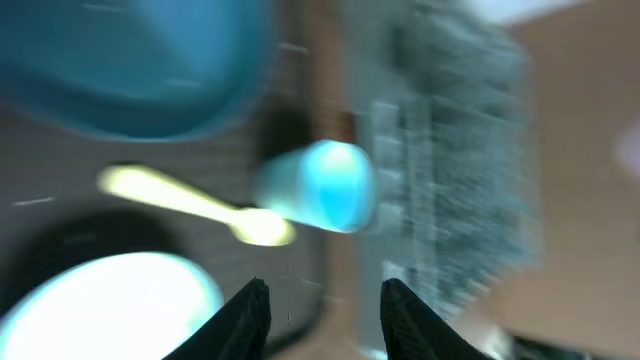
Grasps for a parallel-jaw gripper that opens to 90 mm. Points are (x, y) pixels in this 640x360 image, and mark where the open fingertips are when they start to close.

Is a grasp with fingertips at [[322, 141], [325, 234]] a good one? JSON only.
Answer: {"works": true}

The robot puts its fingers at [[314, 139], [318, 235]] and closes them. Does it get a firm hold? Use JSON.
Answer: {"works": true}

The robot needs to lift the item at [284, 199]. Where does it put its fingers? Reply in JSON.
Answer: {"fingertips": [[304, 139], [318, 236]]}

